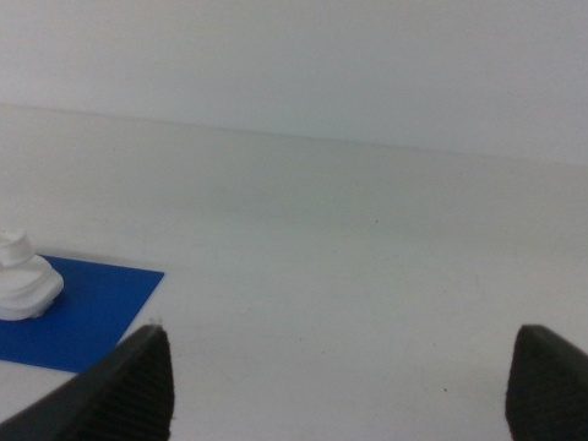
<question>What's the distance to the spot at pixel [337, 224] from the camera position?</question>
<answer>Estimated at 19.2 inches.</answer>
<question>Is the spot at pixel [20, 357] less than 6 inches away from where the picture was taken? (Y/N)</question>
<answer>N</answer>
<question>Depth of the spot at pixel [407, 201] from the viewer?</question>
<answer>Roughly 20.8 inches.</answer>
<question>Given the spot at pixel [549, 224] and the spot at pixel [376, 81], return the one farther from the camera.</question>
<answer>It's the spot at pixel [376, 81].</answer>
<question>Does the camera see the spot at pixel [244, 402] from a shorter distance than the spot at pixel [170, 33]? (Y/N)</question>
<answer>Y</answer>
